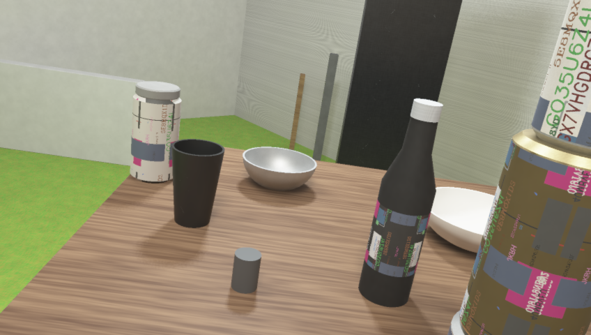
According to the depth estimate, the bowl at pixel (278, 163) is 91.9 cm from the camera.
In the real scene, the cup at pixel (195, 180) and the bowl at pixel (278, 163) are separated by 28.4 cm, point to point.
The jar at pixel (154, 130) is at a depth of 76.9 cm.
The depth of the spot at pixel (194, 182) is 65.5 cm.
